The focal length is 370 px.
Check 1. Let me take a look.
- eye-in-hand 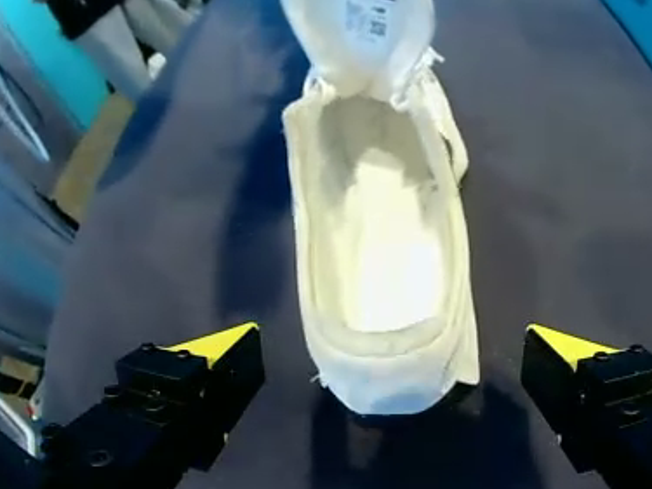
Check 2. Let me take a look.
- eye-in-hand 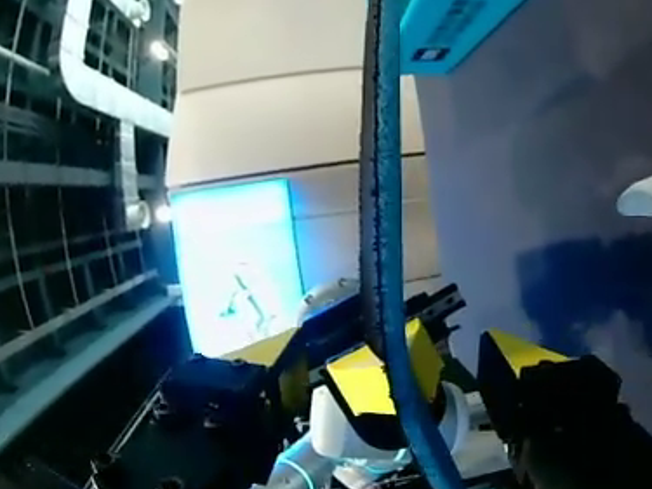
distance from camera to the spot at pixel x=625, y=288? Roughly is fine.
Roughly 270 mm.
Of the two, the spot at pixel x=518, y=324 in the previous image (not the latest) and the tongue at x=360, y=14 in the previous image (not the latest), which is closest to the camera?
That would be the tongue at x=360, y=14 in the previous image (not the latest).
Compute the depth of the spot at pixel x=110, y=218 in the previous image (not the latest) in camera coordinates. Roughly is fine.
Around 342 mm.
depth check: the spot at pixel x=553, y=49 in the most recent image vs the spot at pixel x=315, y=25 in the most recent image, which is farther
The spot at pixel x=315, y=25 in the most recent image, I'd say.
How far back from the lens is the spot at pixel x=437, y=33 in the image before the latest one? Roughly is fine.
It's roughly 336 mm from the lens.
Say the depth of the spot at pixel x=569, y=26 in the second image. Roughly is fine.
Roughly 266 mm from the viewpoint.
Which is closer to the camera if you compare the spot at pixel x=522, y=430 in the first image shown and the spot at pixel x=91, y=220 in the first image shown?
The spot at pixel x=522, y=430 in the first image shown, by the look of it.
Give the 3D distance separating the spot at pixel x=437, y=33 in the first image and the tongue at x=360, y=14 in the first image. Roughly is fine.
It's about 245 mm.
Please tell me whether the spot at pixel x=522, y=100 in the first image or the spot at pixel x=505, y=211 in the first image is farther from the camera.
The spot at pixel x=522, y=100 in the first image lies farther out.
